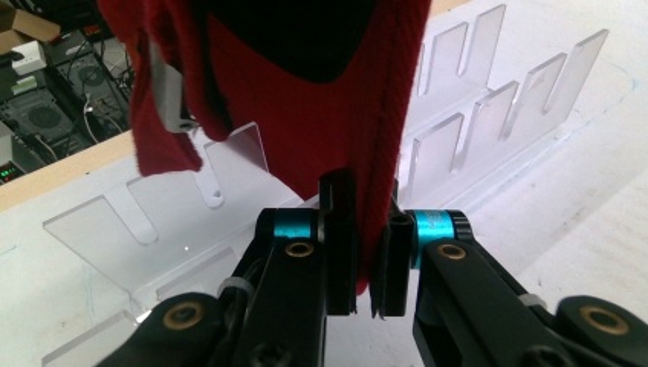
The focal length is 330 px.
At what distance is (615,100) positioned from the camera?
0.794 feet

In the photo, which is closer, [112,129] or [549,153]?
[549,153]

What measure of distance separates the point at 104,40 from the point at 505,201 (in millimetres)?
2796

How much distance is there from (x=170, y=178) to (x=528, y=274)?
7.19 inches

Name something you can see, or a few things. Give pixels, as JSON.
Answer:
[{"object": "red cap", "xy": [306, 115]}, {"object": "clear acrylic slotted rack", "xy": [488, 98]}]

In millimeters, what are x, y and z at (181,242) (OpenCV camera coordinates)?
(-80, 33, 185)

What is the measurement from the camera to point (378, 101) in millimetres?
67

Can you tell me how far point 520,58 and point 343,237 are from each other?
29.8 centimetres

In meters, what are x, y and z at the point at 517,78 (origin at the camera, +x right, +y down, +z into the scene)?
(0.160, -0.087, 0.273)

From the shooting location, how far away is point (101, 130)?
1.383m

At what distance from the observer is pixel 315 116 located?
0.327 ft

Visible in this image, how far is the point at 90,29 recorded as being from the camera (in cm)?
218.4

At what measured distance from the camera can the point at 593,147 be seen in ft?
0.705

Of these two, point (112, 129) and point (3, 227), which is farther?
point (112, 129)

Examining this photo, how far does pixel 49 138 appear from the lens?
116.8cm

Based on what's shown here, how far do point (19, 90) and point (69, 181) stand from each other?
1.141m

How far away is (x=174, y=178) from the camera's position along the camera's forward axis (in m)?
0.160

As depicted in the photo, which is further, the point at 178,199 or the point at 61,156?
the point at 61,156
